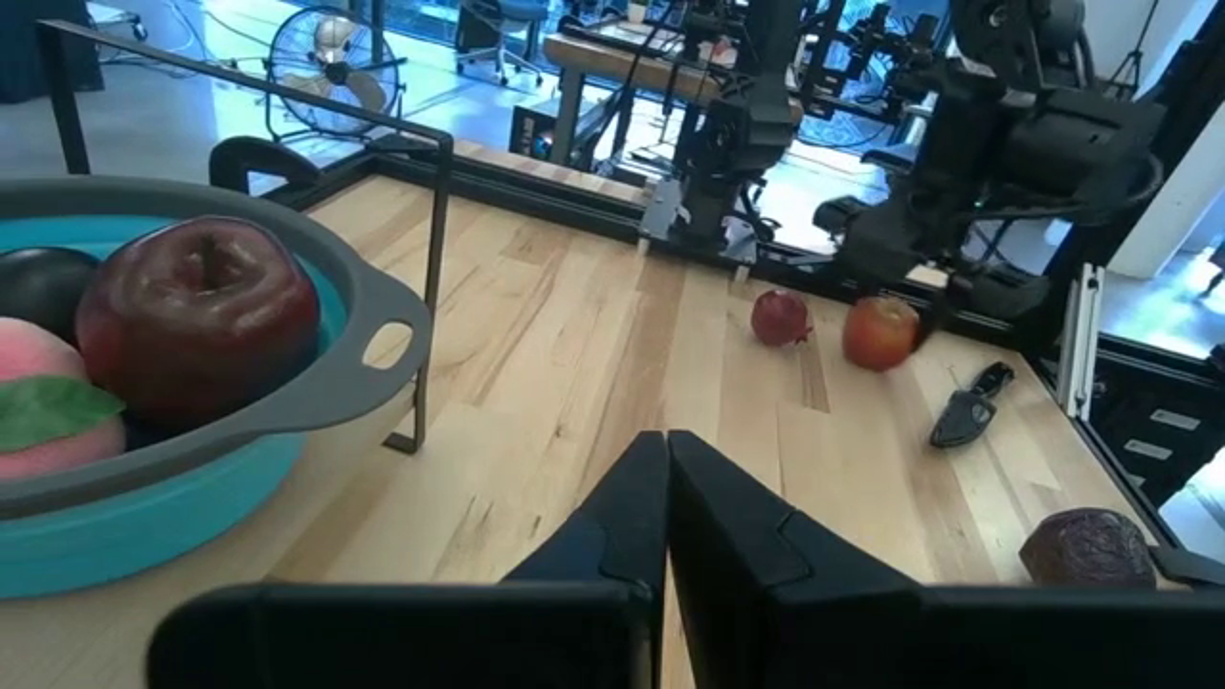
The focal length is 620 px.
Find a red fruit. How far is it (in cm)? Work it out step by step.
Location: (779, 312)
Edge pixels: (751, 323), (807, 312)
Span in the image = sqrt((807 - 751)^2 + (323 - 312)^2) = 57 px
Real span ≈ 4.9 cm
Depth = focal length * real span / span in the image = 620 * 4.9 / 57 = 53.3 cm
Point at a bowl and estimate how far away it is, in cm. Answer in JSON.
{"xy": [100, 519], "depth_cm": 17.8}
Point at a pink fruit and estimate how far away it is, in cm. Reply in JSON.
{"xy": [35, 355], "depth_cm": 19.7}
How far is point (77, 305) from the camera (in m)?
0.227
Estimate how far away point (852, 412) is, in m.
0.486
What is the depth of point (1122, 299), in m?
3.387
